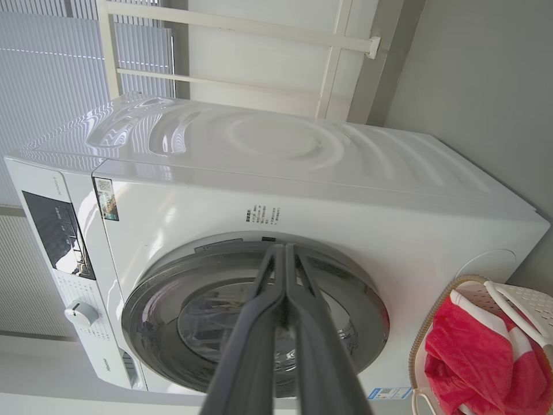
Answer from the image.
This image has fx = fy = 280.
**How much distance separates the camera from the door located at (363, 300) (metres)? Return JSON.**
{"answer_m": 0.440}

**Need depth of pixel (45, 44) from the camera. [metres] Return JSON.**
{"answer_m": 1.125}

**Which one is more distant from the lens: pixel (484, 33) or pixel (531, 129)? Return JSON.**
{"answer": "pixel (484, 33)"}

